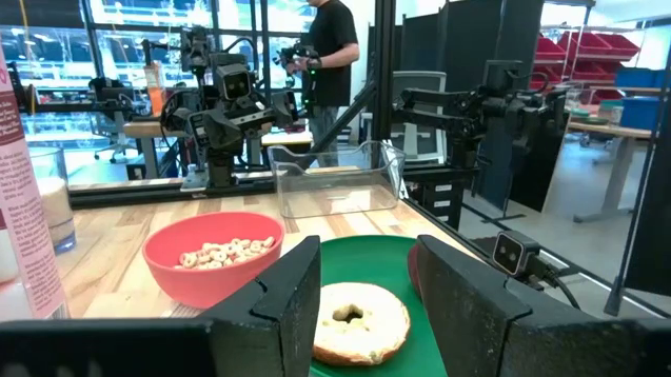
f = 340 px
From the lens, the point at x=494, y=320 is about 62mm away.
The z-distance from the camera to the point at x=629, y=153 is 2832mm.
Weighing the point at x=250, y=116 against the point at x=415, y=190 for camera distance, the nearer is the point at x=250, y=116.
